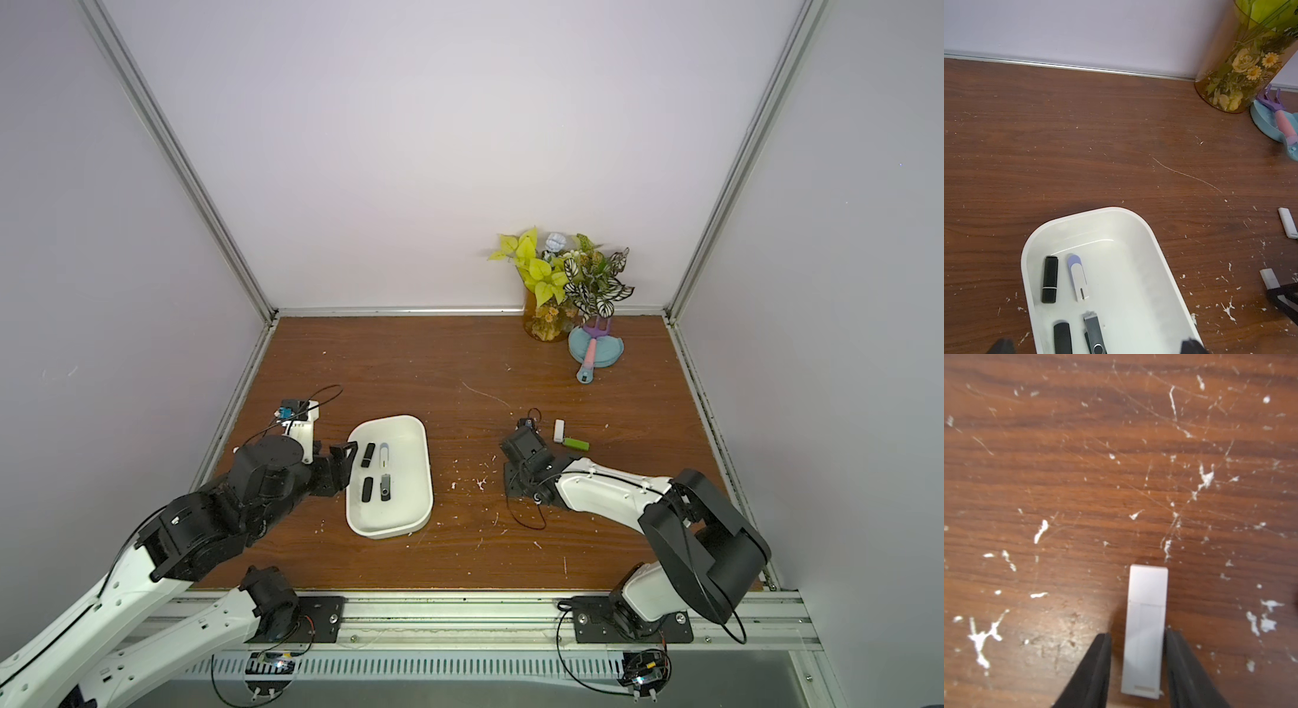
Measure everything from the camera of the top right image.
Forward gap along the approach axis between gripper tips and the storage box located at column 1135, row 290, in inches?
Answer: 7.3 inches in the pointing direction.
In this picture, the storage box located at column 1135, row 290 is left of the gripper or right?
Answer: Should be right.
